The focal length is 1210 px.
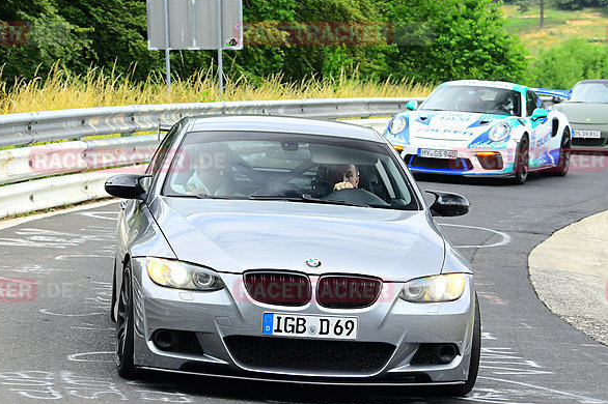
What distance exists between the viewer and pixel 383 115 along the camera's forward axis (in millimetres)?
26846

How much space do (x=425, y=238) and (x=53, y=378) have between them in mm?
1906

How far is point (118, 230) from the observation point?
717 centimetres

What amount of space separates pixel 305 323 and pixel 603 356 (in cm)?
266

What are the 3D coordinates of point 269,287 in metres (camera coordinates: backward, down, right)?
(-5.39, 0.38, -0.15)

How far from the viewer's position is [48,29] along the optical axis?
32.9 meters

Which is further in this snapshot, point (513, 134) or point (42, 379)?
point (513, 134)

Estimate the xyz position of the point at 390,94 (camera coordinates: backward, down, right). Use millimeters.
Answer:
(-31916, -2831, 2283)

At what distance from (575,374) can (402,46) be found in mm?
55865

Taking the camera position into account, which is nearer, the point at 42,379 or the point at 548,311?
the point at 42,379

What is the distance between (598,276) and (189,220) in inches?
226

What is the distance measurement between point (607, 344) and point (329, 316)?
303 cm

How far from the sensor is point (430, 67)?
198 ft

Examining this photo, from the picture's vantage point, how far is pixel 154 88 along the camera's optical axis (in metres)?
23.4

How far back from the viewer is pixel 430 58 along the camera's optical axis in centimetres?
6061

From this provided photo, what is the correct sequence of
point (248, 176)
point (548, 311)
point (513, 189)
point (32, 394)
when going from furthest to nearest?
point (513, 189) > point (548, 311) > point (248, 176) > point (32, 394)

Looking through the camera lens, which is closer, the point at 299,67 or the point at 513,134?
the point at 513,134

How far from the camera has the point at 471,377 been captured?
5.82 metres

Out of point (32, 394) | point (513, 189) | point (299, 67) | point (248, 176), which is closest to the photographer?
point (32, 394)

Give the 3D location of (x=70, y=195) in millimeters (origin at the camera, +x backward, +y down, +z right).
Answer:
(-13511, -75, -2589)

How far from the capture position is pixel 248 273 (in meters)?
5.40

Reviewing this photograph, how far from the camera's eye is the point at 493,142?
57.1 feet

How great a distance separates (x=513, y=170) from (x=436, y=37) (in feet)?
143
